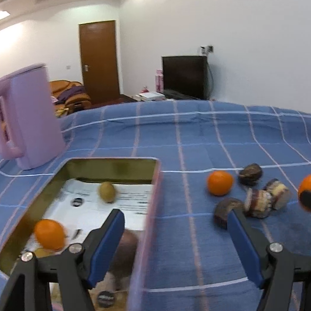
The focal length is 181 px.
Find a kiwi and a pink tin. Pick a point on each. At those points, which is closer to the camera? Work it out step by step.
Kiwi: at (107, 191), depth ≈ 22.1 cm
Pink tin: at (152, 208), depth ≈ 17.4 cm
Compare the depths: 17.4 < 22.1
Closer: pink tin
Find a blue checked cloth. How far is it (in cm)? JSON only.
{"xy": [210, 132], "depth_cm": 39.1}
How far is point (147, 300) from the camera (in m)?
0.125
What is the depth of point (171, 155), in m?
0.330
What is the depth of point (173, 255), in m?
0.167
